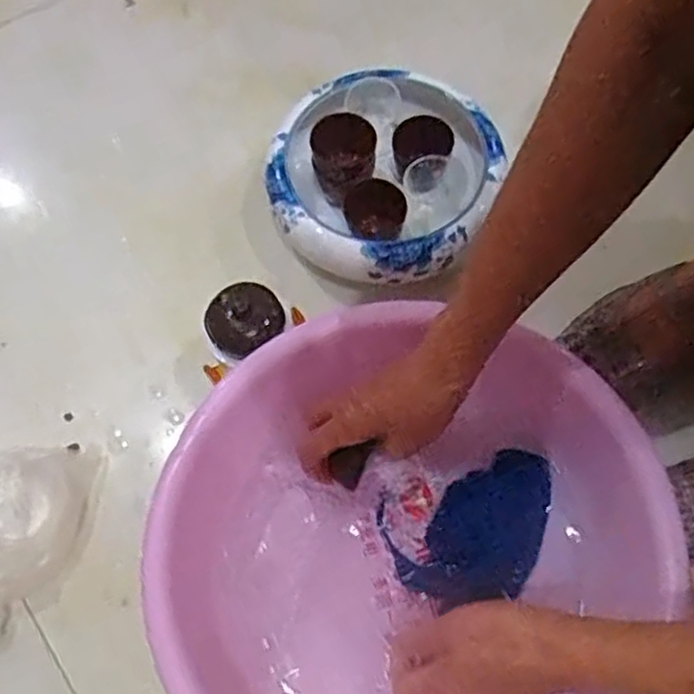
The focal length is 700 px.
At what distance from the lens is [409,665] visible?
0.444 meters

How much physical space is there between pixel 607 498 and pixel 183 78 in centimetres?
58.0

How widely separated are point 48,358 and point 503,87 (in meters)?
0.566

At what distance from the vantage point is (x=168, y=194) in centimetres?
67.9

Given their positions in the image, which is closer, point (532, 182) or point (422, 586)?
point (532, 182)

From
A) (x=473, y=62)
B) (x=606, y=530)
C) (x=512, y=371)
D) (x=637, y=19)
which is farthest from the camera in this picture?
(x=473, y=62)

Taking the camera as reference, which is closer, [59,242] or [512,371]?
[512,371]

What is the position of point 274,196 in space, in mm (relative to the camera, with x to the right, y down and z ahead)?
(-61, -126, 605)

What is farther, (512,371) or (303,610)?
(512,371)

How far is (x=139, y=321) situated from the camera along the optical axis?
24.74 inches

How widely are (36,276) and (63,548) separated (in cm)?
25.5

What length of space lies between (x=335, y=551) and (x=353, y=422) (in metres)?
0.112

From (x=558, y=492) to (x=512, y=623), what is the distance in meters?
0.159

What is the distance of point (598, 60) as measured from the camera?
0.371 metres

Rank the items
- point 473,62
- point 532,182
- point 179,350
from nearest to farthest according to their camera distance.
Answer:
point 532,182, point 179,350, point 473,62

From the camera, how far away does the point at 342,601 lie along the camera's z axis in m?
0.508

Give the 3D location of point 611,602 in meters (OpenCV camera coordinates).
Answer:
(0.183, 0.177, 0.469)

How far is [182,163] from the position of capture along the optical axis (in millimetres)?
696

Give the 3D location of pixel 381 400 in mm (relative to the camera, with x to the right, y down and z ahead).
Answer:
(23, 36, 465)

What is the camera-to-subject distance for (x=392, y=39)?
2.618 ft

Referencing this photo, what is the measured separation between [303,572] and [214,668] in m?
0.089

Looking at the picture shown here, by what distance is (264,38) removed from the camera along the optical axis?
2.585 ft

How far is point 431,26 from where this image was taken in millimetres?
800
